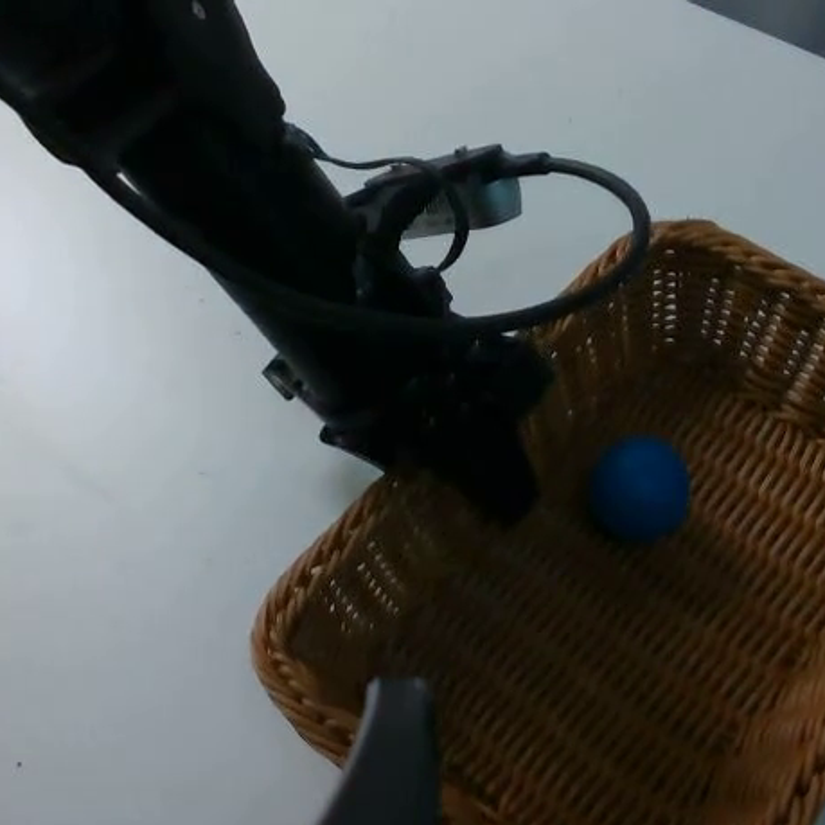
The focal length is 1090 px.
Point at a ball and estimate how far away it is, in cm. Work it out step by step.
Pixel: (638, 489)
Endpoints: (638, 435), (638, 541)
Size in the image = 541 - 435 = 106 px
Physical size: about 4.5 cm
Depth = focal length * physical size / size in the image = 1090 * 4.5 / 106 = 46.3 cm
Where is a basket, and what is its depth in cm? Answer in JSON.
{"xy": [313, 698], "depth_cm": 40.1}
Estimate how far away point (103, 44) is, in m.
0.287
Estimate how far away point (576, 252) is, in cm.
59.4
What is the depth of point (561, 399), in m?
0.498
